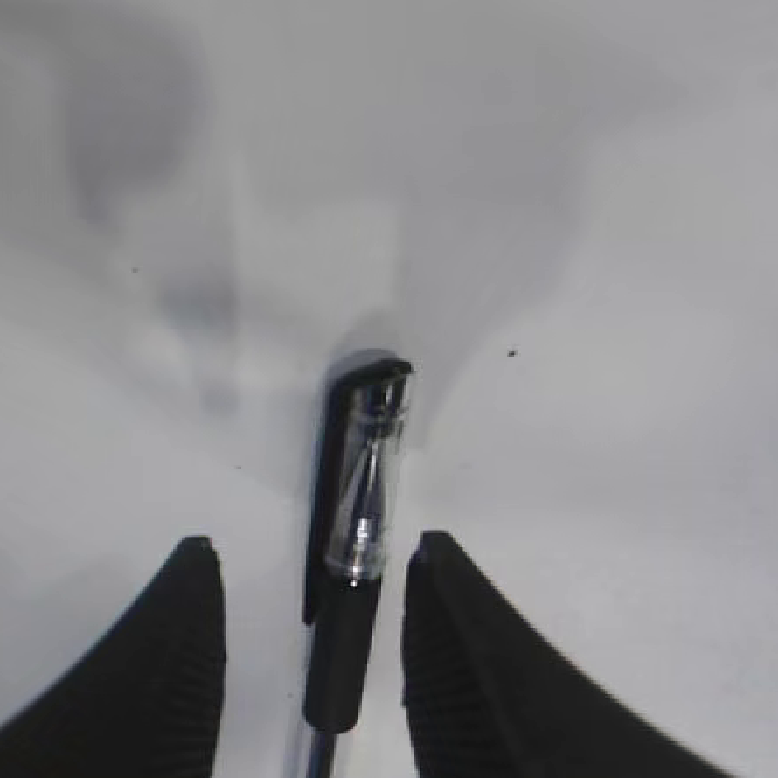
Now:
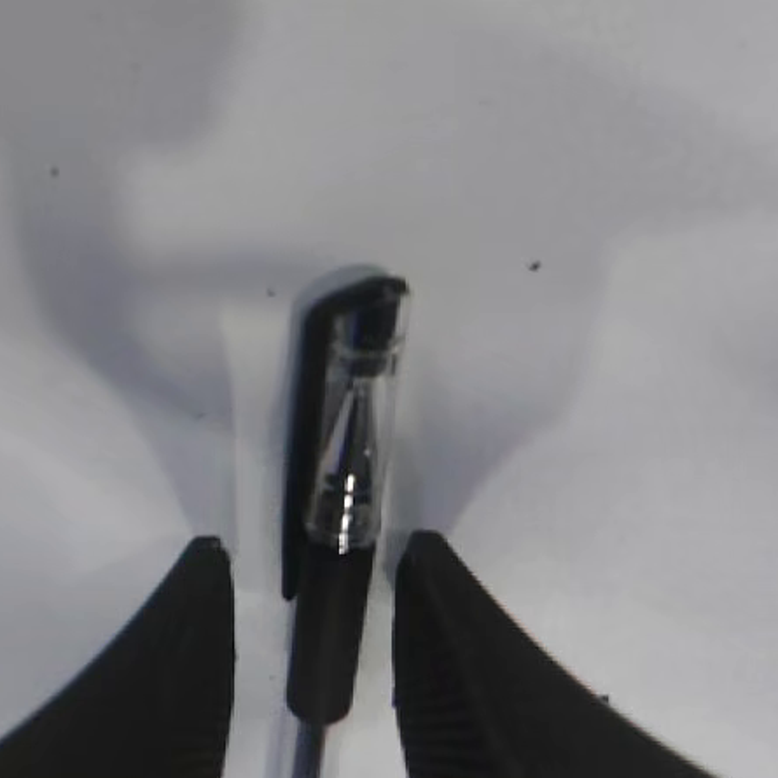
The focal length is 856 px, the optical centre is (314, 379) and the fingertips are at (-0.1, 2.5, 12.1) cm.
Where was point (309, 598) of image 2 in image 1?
[326, 623]
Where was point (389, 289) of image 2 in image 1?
[397, 369]
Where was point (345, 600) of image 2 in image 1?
[356, 625]
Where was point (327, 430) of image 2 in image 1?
[345, 481]
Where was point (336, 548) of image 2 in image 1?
[350, 579]
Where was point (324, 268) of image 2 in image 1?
[348, 350]
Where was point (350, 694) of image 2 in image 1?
[358, 706]
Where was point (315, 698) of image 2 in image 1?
[327, 710]
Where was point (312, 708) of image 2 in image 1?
[324, 719]
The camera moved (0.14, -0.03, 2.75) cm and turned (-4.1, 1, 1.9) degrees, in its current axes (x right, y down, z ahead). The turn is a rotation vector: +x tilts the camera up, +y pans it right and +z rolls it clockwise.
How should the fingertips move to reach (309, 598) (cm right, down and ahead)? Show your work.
Match in image 1: (326, 623)
Lens distortion: small
With the camera's turn undone = (326, 623) rotated by (4.1, -1, -1.9) degrees = (318, 558)
Parallax in y = 558 - 598 = -40 px
Pixels from centre = 558 - 379 = 179 px
Depth = (focal length * move down - pixels from centre * move ahead) / parallax = (856 * (-0.03) - 179 * 2.75) / (-40) = (-25.68 - 492.25) / (-40) = -517.93 / (-40) = 12.9 cm
Right of the camera = (x - centre x) * depth / focal length = (309 - 314) * 12.9 / 856 = -0.1 cm
Down from the camera = (y - centre y) * depth / focal length = (598 - 379) * 12.9 / 856 = 3.3 cm
From the fingertips = (right, down, depth) - fingertips = (-0.1, 3.3, 12.9) - (-0.1, 2.5, 12.1) = (0.0, 0.8, 0.8) cm
Between the fingers? yes
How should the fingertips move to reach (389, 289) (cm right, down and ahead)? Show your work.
Match in image 1: (397, 369)
Lens distortion: small
With the camera's turn undone = (397, 369) rotated by (4.1, -1, -1.9) degrees = (381, 305)
Parallax in y = 305 - 289 = 16 px
Pixels from centre = 305 - 379 = -74 px
Depth = (focal length * move down - pixels from centre * move ahead) / parallax = (856 * (-0.03) - (-74) * 2.75) / 16 = (-25.68 - (-203.5)) / 16 = 177.82 / 16 = 11.1 cm
Right of the camera = (x - centre x) * depth / focal length = (389 - 314) * 11.1 / 856 = 1.0 cm
Down from the camera = (y - centre y) * depth / focal length = (289 - 379) * 11.1 / 856 = -1.2 cm
From the fingertips = (right, down, depth) - fingertips = (1.0, -1.2, 11.1) - (-0.1, 2.5, 12.1) = (1.1, -3.7, -1.0) cm
Between the fingers? no
